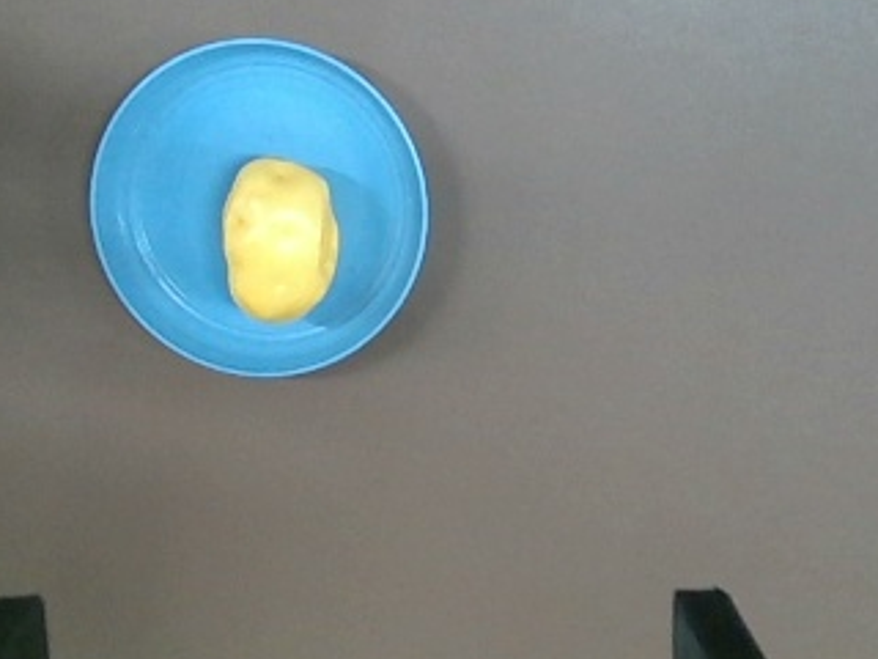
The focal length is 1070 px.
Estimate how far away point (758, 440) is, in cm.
64.0
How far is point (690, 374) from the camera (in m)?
0.636
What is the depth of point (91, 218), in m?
0.622
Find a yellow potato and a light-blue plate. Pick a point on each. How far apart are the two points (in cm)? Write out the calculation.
Yellow potato: pixel (281, 232), depth ≈ 58.0 cm
Light-blue plate: pixel (226, 102), depth ≈ 62.0 cm
Gap across the image ≈ 8.4 cm
Depth gap = 62.0 - 58.0 = 4.0 cm
Distance = sqrt(gap across the image^2 + depth gap^2) = sqrt(8.4^2 + 4.0^2) = 9.3 cm
